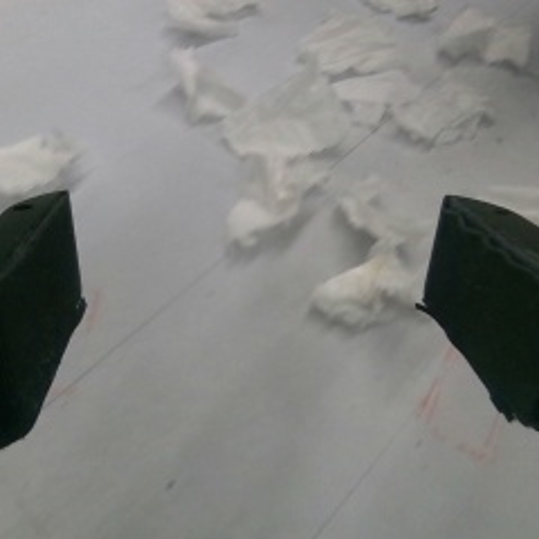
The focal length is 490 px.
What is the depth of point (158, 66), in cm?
27.1
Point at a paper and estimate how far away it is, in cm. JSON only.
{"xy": [349, 46], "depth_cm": 26.4}
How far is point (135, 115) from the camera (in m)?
0.250
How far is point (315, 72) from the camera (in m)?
0.259
